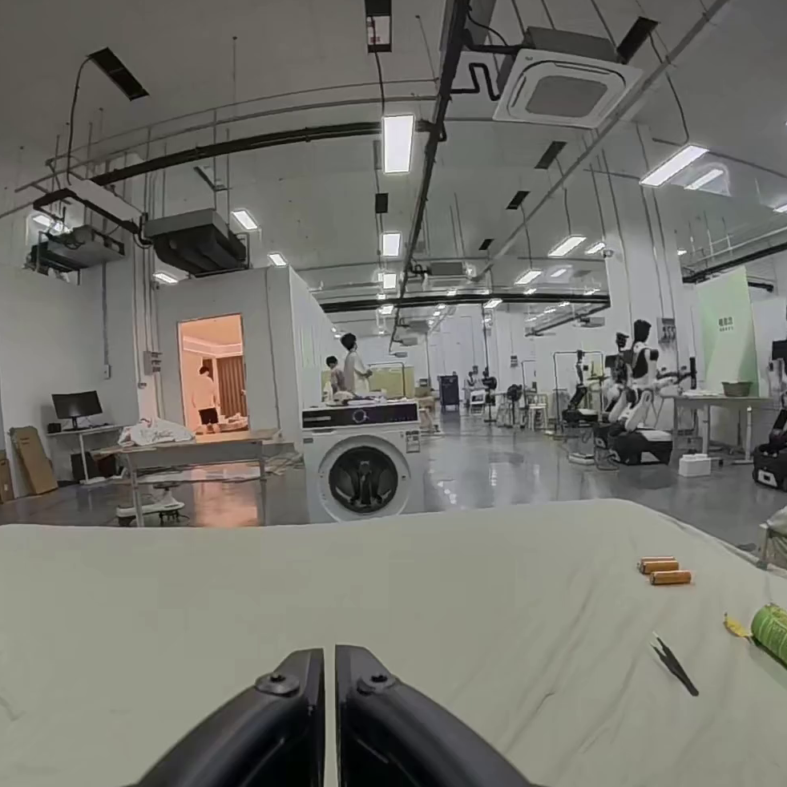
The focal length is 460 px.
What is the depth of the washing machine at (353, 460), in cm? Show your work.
Real size: about 56.1 cm
Opposite edges: (304, 464), (416, 457)
Size in the image = sqrt((416 - 304)^2 + (464 - 457)^2) = 112 px
Depth = focal length * real size / size in the image = 460 * 56.1 / 112 = 230.4 cm
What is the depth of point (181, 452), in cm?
224.8
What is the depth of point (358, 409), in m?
2.228
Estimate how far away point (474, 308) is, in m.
7.885
